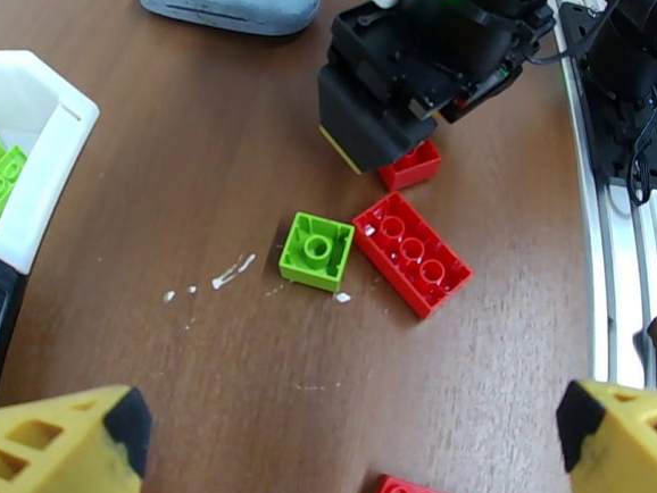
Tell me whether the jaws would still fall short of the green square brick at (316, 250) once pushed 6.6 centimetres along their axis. yes
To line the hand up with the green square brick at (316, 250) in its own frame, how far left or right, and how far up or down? The gripper should go 1.5 centimetres to the left and 6.1 centimetres down.
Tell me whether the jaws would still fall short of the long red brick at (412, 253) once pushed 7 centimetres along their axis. yes
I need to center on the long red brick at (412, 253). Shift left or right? My answer: right.
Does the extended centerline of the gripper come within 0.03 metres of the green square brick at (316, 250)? no
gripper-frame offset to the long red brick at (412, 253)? The TCP reaches the long red brick at (412, 253) after a tool-frame translation of 3.6 centimetres to the right, 6.1 centimetres down and 15.3 centimetres forward.
